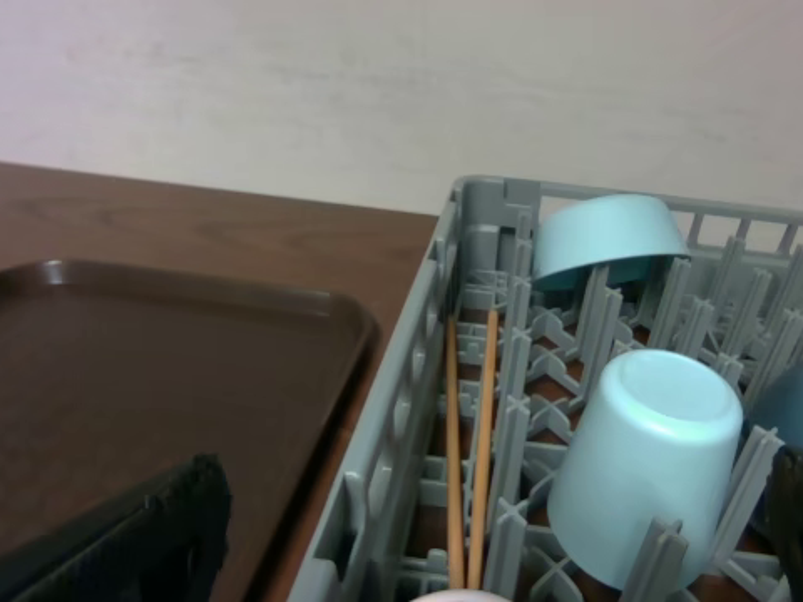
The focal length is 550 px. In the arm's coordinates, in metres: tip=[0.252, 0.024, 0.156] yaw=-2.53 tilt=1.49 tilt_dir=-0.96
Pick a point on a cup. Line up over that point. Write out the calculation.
Cup: pixel (644, 470)
Spot straight below the gripper: below the picture
Error right in the picture ≈ 0.065 m
Error up in the picture ≈ 0.082 m
Picture right, in the arm's axes = (cos(yaw), sin(yaw)) = (cos(-2.53), sin(-2.53)) = (-0.819, -0.574)
Picture up, in the arm's axes = (-sin(yaw), cos(yaw)) = (0.574, -0.819)
Move = error right × picture right + error up × picture up = 0.065 × (-0.819, -0.574) + 0.082 × (0.574, -0.819) = (-0.006, -0.104) m
New position = tip + move = (0.252, 0.024) + (-0.006, -0.104) = (0.246, -0.080) m
Distance to move = √((-0.006)² + (-0.104)²) = 0.104 m
Lined up already (within 0.02 m)? 0.104 ≥ 0.02, so no
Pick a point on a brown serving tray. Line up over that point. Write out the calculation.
Brown serving tray: pixel (131, 367)
Spot straight below the gripper: below the picture
Error right in the picture ≈ -0.228 m
Error up in the picture ≈ 0.221 m
Picture right, in the arm's axes = (cos(yaw), sin(yaw)) = (cos(-2.53), sin(-2.53)) = (-0.819, -0.574)
Picture up, in the arm's axes = (-sin(yaw), cos(yaw)) = (0.574, -0.819)
Move = error right × picture right + error up × picture up = -0.228 × (-0.819, -0.574) + 0.221 × (0.574, -0.819) = (0.314, -0.050) m
New position = tip + move = (0.252, 0.024) + (0.314, -0.050) = (0.566, -0.026) m
Distance to move = √(0.314² + (-0.050)²) = 0.318 m
Lined up already (within 0.02 m)? 0.318 ≥ 0.02, so no
